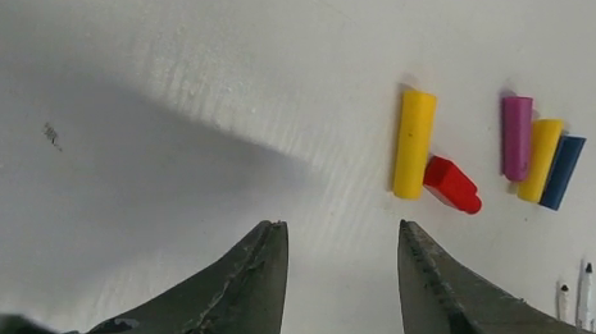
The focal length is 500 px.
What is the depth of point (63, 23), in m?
0.118
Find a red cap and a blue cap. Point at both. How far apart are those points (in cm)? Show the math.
Red cap: at (450, 182), depth ~ 20.4 cm
Blue cap: at (563, 172), depth ~ 26.3 cm
Offset in the image plane ~ 7.2 cm
Depth offset = 26.3 - 20.4 = 5.9 cm
Total distance = sqrt(offset in the image plane**2 + depth offset**2) = sqrt(7.2**2 + 5.9**2) = 9.3 cm
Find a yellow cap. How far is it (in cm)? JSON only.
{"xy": [415, 142], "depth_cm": 18.9}
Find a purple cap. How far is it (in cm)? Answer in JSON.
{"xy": [518, 135], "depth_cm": 22.9}
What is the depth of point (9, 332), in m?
0.034
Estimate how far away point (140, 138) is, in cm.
13.5
